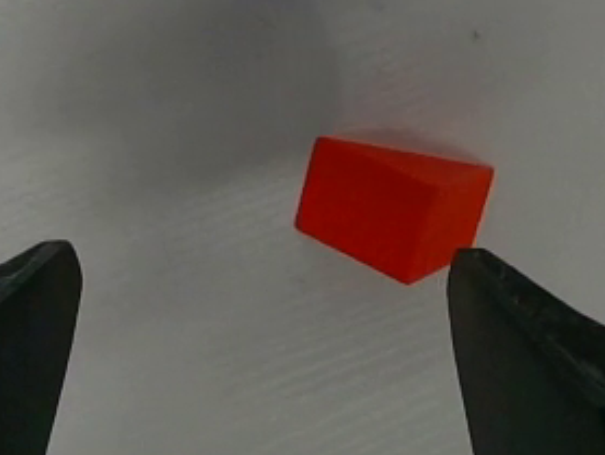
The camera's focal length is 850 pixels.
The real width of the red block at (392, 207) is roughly 2.9 centimeters.
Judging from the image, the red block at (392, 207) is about 4.5 centimeters long.
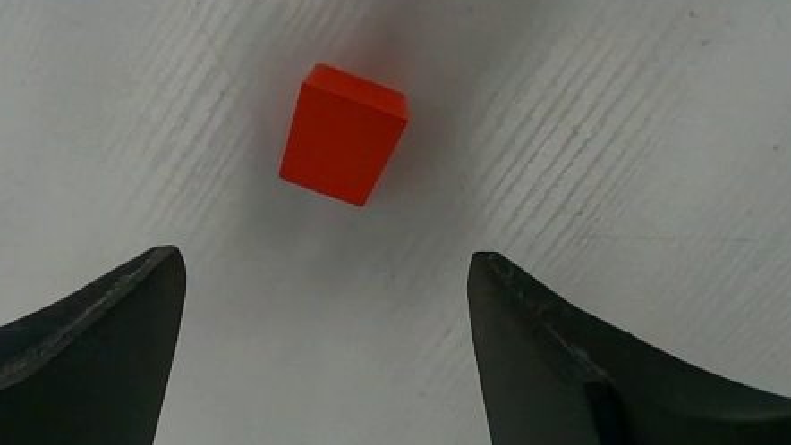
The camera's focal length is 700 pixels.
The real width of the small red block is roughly 2.5 centimeters.
